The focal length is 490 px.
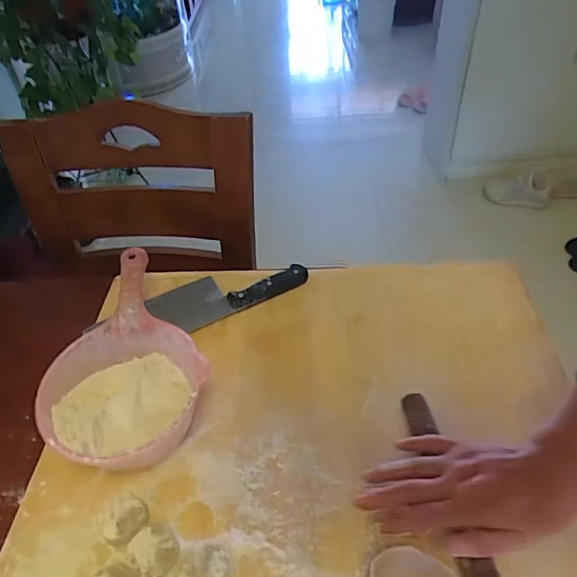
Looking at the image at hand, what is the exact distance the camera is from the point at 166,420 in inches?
19.80

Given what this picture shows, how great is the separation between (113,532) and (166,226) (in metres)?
0.563

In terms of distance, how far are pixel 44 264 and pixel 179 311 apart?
1.351m

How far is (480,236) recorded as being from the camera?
6.973 ft

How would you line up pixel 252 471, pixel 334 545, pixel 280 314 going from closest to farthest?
1. pixel 334 545
2. pixel 252 471
3. pixel 280 314

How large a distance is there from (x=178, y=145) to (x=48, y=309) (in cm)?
33.5

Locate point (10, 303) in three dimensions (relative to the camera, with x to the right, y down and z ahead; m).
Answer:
(-0.439, 0.023, 0.745)

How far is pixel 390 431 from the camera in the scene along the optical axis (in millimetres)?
496

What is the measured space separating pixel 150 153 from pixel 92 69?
1.311 m

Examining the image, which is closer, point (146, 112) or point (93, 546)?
point (93, 546)

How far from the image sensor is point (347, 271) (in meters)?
0.651

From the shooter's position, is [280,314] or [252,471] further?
[280,314]

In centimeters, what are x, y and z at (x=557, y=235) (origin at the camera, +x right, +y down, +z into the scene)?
(112.9, -22.7, 210.4)

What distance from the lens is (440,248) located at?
2139 millimetres

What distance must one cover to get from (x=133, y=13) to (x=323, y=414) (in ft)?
6.097

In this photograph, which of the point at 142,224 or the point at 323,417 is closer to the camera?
the point at 323,417

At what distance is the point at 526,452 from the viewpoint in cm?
42.3

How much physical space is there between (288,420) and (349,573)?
0.488ft

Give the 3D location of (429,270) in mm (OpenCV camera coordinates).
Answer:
(187, -24, 656)

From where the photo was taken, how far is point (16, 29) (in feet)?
5.185

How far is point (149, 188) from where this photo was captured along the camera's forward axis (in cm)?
83.2

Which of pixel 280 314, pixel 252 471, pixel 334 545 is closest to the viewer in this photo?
pixel 334 545

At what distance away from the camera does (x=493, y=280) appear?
25.42 inches
